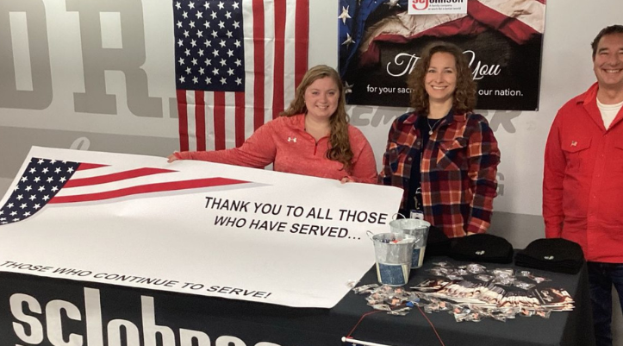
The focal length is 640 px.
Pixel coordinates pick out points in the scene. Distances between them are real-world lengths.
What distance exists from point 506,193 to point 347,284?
4.74ft

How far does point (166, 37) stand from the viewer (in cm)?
355

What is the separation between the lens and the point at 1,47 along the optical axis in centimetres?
396

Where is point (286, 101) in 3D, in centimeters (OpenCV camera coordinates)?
(-13, -38, 338)

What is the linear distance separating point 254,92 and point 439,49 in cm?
130

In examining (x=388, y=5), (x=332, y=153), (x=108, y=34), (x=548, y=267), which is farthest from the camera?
(x=108, y=34)

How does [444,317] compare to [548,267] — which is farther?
[548,267]

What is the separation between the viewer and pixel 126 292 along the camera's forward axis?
6.63 ft

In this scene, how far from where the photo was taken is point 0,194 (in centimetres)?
419

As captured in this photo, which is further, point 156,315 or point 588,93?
point 588,93

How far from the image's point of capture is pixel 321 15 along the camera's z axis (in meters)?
3.24

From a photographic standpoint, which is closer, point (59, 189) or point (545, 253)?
point (545, 253)

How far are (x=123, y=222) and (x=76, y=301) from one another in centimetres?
51

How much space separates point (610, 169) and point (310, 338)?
51.0 inches

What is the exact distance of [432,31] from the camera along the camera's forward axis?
3.04 metres

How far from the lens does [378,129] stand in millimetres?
3253

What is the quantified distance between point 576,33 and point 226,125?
1834mm

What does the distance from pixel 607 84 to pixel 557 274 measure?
0.76m

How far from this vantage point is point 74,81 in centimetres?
381

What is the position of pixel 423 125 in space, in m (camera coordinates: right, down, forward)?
(0.43, -0.18, 2.43)

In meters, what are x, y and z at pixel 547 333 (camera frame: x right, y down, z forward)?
(0.59, 0.40, 1.57)

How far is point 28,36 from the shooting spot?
12.7 ft

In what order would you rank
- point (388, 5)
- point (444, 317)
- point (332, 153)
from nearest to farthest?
point (444, 317) < point (332, 153) < point (388, 5)
